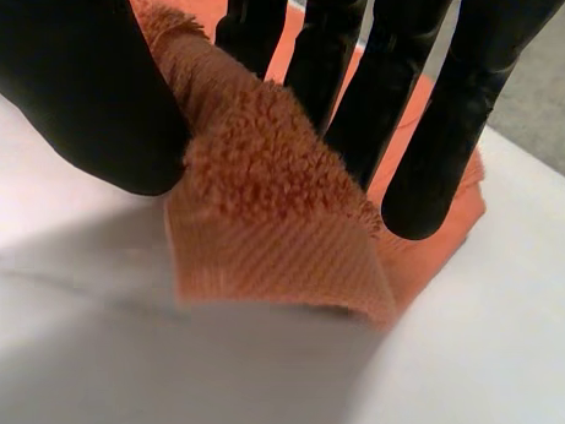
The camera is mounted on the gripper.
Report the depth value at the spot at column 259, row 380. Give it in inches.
4.6 inches
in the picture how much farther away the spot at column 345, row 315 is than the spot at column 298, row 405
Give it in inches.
1.2 inches
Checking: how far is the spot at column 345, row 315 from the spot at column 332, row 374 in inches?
0.9 inches
